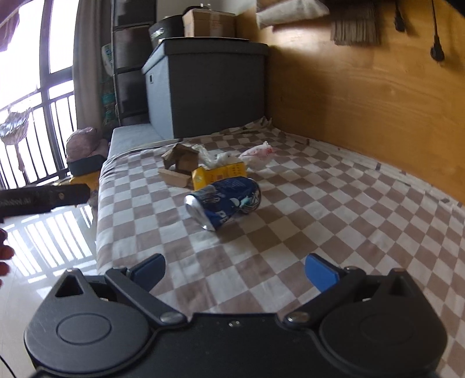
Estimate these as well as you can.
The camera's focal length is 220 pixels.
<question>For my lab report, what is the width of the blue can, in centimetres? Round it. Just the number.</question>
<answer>6</answer>
